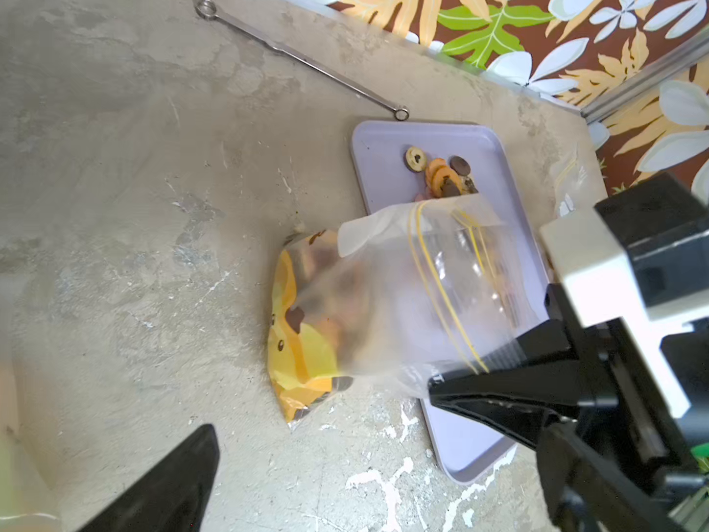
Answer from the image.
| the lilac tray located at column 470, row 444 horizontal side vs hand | right |
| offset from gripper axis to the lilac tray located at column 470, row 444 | right: 9.7cm, then down: 24.2cm |
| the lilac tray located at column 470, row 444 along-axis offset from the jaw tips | 17.2cm |
